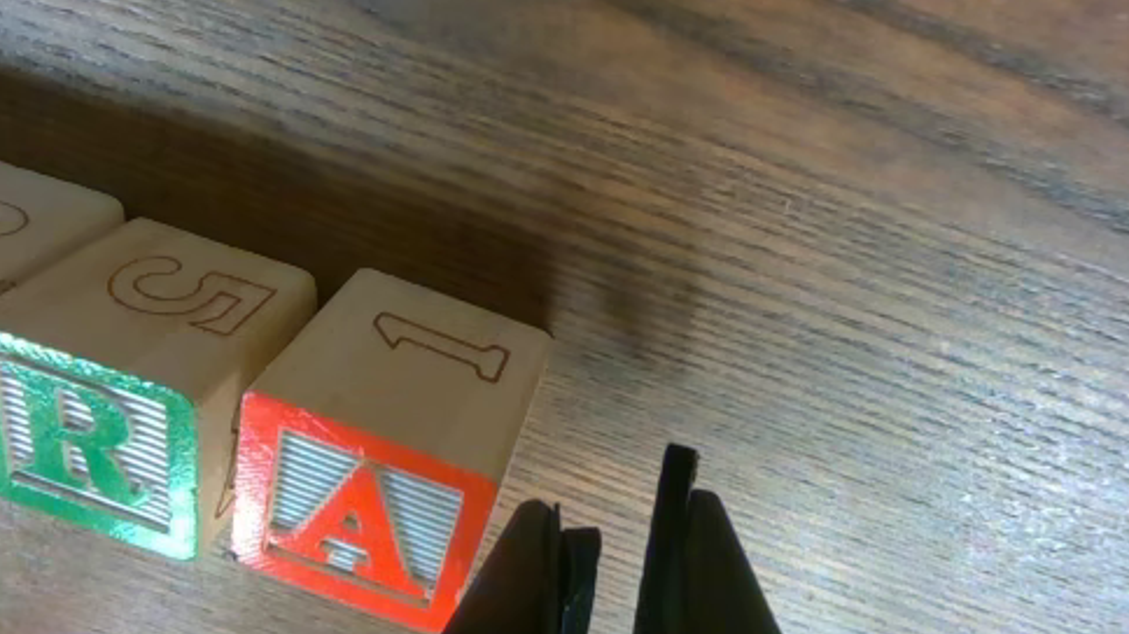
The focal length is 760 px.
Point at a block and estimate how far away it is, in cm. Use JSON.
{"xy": [386, 406], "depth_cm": 8.9}
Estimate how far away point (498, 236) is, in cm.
10.2
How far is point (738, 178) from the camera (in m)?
0.09
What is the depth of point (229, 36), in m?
0.10
